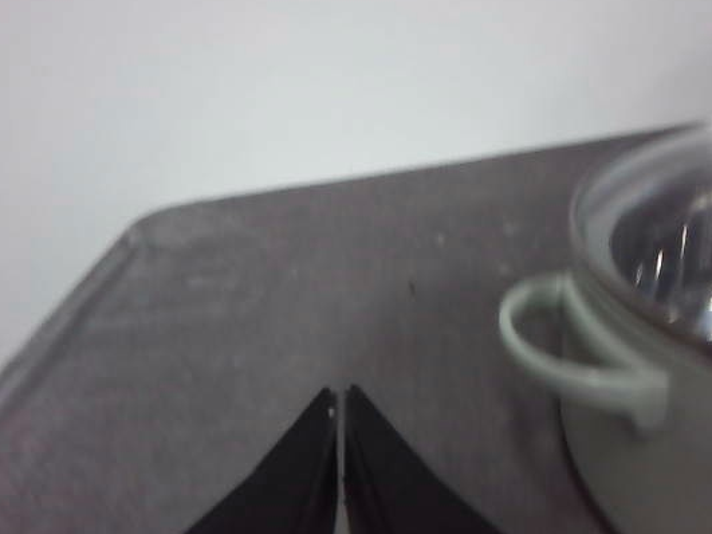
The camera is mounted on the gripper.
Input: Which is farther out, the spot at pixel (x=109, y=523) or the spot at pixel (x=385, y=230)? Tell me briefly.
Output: The spot at pixel (x=385, y=230) sits farther back.
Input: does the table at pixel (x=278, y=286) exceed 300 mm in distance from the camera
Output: yes
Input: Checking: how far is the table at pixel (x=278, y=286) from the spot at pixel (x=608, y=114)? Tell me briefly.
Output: It's about 447 mm.
